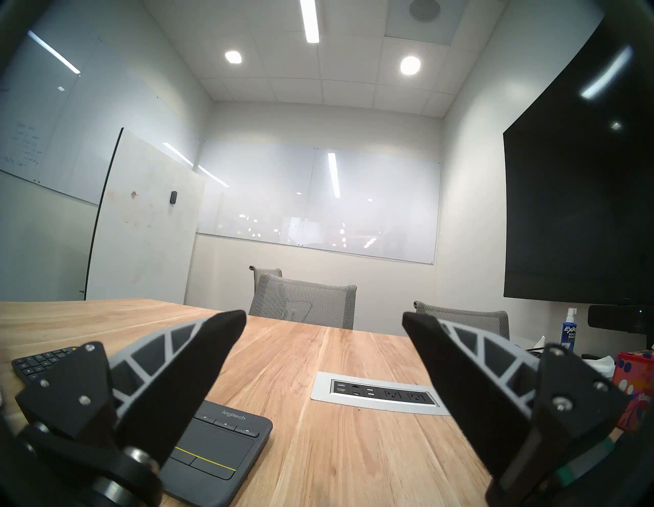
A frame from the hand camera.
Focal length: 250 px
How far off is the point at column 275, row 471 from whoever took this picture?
about 0.206 meters
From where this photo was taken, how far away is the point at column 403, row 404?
about 0.383 meters
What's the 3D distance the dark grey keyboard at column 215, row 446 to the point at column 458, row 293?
about 2.247 meters
